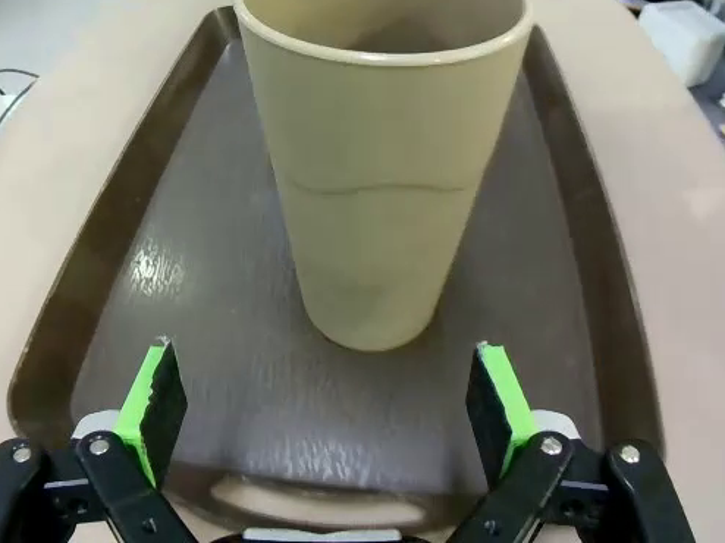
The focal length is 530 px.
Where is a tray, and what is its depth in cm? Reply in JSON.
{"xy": [179, 256], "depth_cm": 28.1}
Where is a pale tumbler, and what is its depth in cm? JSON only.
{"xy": [358, 72], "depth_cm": 11.9}
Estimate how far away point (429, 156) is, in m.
0.14
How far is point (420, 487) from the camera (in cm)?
19.0
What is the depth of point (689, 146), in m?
0.33
